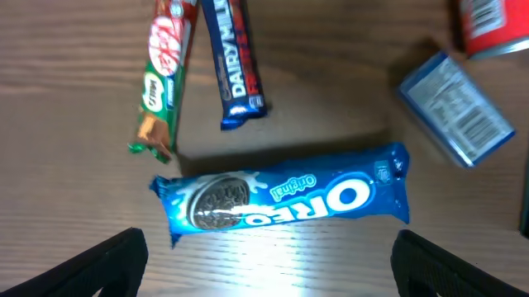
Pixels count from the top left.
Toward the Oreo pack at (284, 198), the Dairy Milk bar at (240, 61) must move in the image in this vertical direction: down.
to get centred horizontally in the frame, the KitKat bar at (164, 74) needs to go right.
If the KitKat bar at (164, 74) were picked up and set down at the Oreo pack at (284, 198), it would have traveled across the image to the right.
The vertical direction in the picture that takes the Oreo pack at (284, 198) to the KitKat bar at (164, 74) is up.
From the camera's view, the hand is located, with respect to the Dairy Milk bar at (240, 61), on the right.
